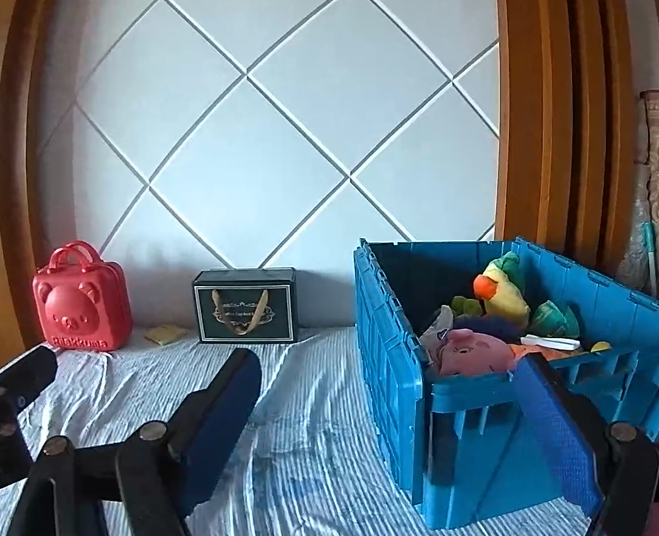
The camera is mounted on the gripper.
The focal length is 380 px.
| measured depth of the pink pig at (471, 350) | 40.3 cm |
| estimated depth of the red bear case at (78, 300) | 85.0 cm |
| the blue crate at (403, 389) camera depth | 33.3 cm |
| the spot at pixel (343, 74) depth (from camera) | 96.0 cm |
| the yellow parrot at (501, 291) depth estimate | 62.9 cm |
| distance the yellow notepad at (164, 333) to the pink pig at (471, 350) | 93.5 cm |
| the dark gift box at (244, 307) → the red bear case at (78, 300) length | 47.4 cm |
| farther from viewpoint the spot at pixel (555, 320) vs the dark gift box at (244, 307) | the dark gift box at (244, 307) |
